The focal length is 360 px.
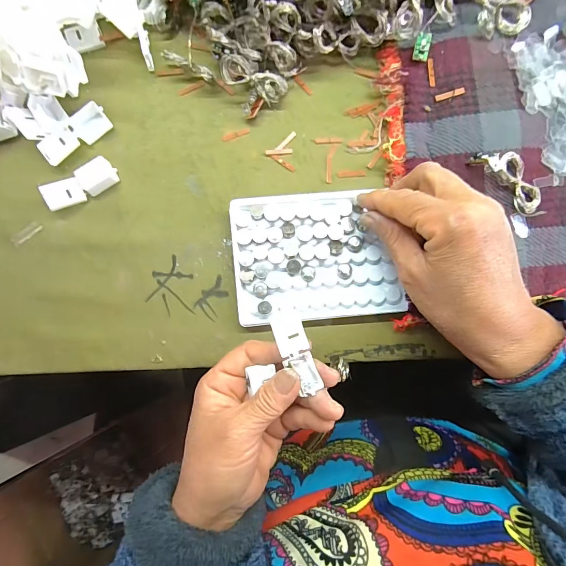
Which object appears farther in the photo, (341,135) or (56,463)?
(56,463)

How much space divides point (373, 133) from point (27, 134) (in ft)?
0.866

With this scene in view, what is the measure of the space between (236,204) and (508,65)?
0.237m

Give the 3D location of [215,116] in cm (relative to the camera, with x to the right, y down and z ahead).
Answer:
(-5.4, -13.1, 29.4)

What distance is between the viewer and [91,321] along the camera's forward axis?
27.2 cm

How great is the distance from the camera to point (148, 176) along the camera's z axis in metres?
0.284

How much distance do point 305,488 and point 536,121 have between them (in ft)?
1.224

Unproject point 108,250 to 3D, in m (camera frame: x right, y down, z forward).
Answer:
(-0.135, -0.024, 0.277)

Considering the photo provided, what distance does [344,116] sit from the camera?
11.81 inches

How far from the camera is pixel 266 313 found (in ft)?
0.855

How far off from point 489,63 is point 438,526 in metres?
0.335

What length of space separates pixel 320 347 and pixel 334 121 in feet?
0.596

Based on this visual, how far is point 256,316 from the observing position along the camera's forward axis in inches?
10.46

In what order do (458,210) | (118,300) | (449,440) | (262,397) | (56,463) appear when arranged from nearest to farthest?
(458,210) < (262,397) < (118,300) < (449,440) < (56,463)

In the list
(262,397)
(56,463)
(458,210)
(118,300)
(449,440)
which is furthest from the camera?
(56,463)

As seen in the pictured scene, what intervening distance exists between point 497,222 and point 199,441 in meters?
0.221

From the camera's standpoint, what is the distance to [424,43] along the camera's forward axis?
28.1cm

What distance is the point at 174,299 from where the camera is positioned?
27.4 cm

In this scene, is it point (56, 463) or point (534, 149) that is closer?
point (534, 149)

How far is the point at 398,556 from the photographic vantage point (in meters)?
0.209

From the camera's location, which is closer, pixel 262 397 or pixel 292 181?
pixel 262 397

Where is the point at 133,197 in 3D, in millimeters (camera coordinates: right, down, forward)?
(-117, -66, 282)

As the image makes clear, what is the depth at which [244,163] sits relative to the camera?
0.290m
